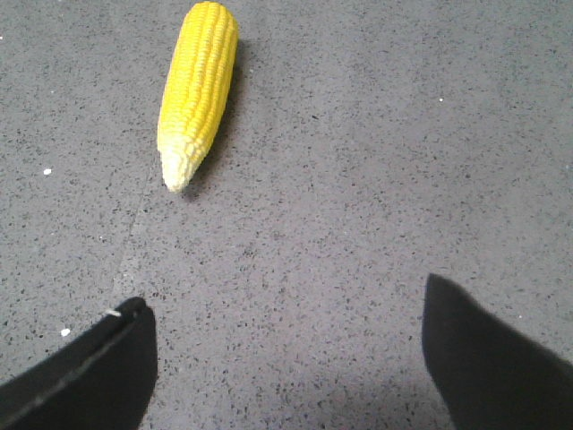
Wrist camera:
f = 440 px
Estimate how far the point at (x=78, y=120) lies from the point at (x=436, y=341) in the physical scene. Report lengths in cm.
about 34.9 cm

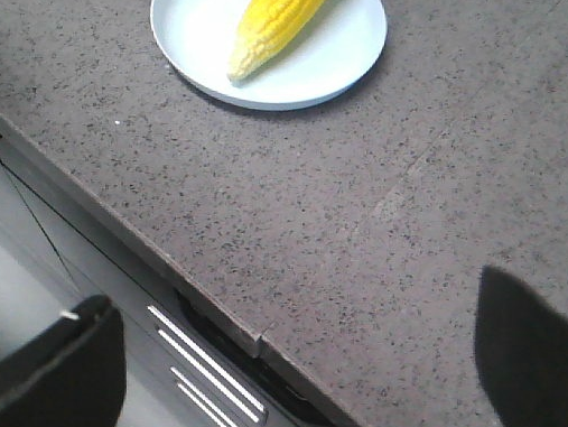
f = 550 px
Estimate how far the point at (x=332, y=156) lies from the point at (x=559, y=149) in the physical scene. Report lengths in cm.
about 17.2 cm

